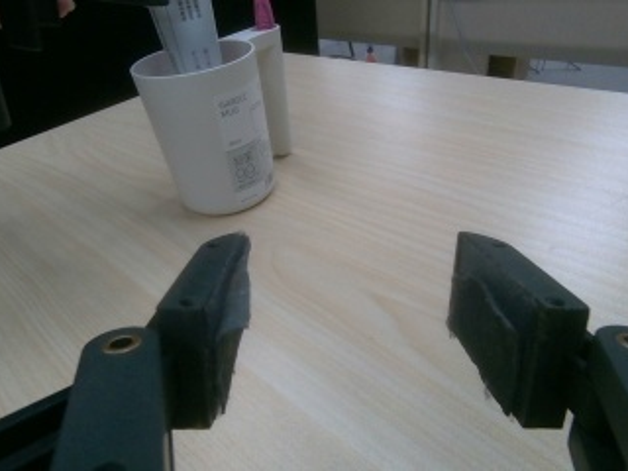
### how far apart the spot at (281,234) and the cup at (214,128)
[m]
approximately 0.074 meters

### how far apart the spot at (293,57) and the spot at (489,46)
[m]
approximately 1.157 meters

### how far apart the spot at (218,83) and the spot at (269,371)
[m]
approximately 0.155 meters

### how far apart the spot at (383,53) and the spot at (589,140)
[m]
approximately 2.094 meters

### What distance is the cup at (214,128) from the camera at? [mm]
approximately 248 millimeters

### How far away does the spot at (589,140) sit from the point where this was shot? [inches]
approximately 12.6 inches

